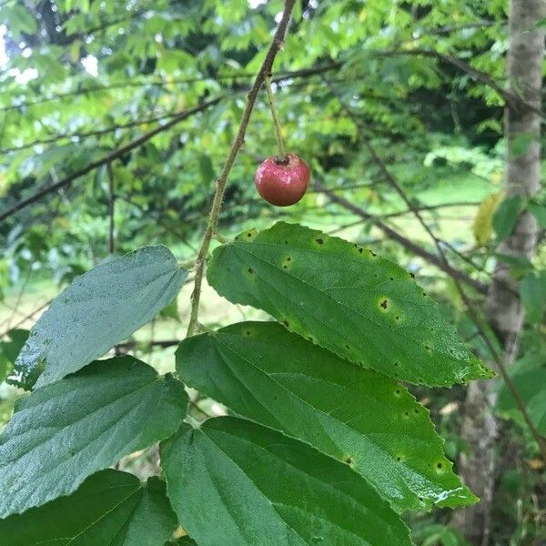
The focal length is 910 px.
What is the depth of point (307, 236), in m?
0.194
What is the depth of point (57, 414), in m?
0.179
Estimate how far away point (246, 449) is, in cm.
17.5
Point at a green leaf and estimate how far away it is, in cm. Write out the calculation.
Pixel: (327, 407)
Endpoints: (187, 338), (474, 497)
Size in the image = sqrt((474 - 187)^2 + (497 - 338)^2) = 328 px
True size: about 6.6 cm
Distance = focal length * true size / size in the image = 910 * 6.6 / 328 = 18.3 cm
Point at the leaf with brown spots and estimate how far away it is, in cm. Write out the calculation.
Pixel: (344, 304)
Endpoints: (221, 247), (489, 372)
Size in the image = sqrt((489 - 221)^2 + (372 - 247)^2) = 296 px
True size: about 6.1 cm
Distance = focal length * true size / size in the image = 910 * 6.1 / 296 = 18.8 cm
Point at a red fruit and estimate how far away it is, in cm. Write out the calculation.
Pixel: (282, 180)
Endpoints: (256, 187), (309, 172)
Size in the image = sqrt((309 - 256)^2 + (187 - 172)^2) = 55 px
True size: about 1.4 cm
Distance = focal length * true size / size in the image = 910 * 1.4 / 55 = 23.2 cm
